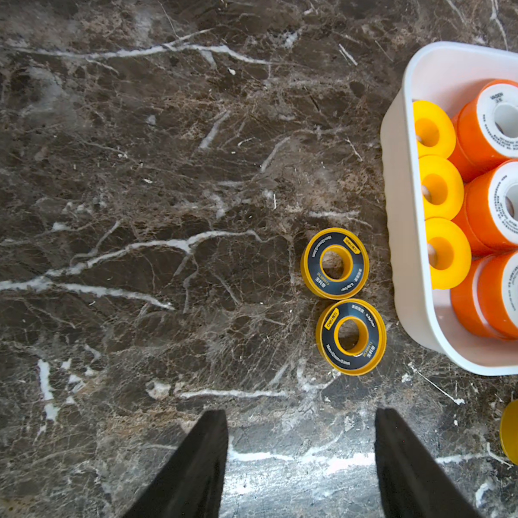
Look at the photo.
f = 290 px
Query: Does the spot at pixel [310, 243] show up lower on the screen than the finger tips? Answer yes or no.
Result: no
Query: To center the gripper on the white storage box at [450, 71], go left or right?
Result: right
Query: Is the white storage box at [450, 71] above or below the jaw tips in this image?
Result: above
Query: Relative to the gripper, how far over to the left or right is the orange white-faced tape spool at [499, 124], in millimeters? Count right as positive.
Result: 191
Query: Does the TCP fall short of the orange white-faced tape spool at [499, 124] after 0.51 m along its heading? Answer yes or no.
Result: no
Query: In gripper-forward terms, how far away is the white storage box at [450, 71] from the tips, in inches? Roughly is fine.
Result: 9
